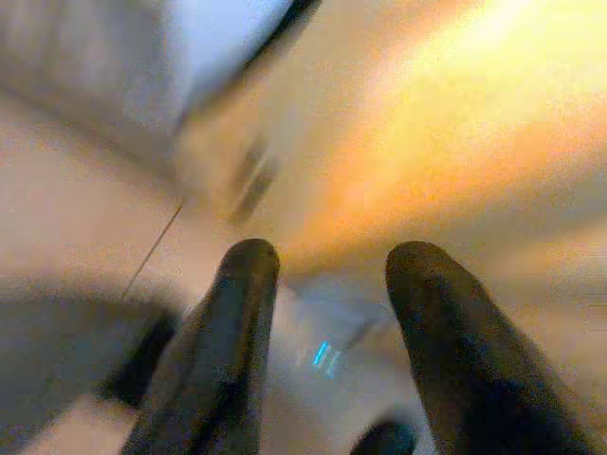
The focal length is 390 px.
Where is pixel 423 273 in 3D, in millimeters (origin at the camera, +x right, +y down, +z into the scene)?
(25, 10, 82)

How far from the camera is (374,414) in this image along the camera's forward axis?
21.45 inches

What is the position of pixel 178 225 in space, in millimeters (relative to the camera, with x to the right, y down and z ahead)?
(-208, -1, 647)

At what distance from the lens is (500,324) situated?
0.213 feet

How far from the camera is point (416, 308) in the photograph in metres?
0.080

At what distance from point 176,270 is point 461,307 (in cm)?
60.2

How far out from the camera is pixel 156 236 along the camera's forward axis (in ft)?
2.129

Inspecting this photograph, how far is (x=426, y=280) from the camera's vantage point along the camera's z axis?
80 millimetres

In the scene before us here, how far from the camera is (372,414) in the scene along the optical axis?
545 millimetres

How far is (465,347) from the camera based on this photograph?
0.218 ft

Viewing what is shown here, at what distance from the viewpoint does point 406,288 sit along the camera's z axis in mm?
86

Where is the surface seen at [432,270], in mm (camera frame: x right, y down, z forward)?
(27, 9, 81)

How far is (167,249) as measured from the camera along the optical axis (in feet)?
2.089
